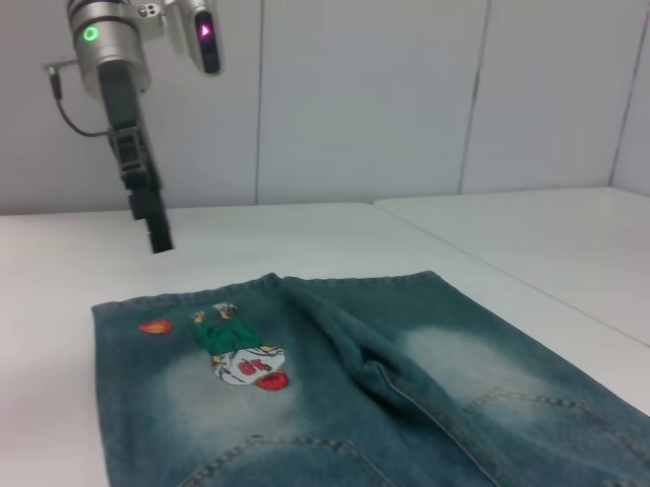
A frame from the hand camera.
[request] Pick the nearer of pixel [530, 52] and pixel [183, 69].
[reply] pixel [183, 69]
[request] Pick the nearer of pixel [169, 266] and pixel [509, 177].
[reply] pixel [169, 266]
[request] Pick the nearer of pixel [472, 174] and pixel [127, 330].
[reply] pixel [127, 330]
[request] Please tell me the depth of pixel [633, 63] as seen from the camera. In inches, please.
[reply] 46.2
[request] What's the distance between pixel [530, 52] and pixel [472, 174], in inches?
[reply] 9.0
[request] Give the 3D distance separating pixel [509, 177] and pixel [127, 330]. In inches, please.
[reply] 32.4
